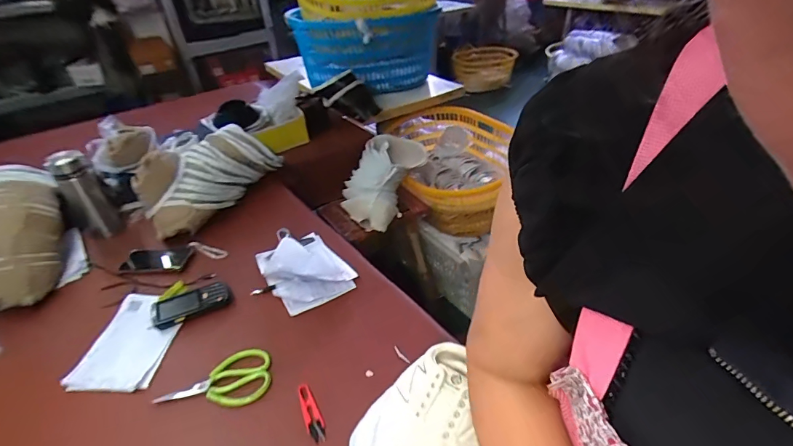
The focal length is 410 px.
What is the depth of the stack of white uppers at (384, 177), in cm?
141.1
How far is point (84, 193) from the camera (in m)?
1.011
